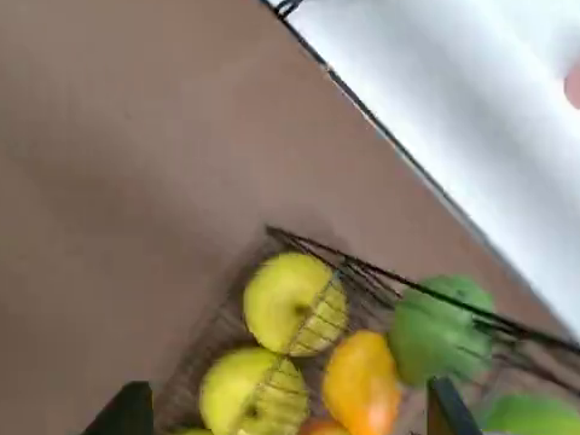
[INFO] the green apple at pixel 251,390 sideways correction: 6.1 cm left.
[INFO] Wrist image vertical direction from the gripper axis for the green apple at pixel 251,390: Down.
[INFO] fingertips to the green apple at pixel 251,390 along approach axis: 30.1 cm.
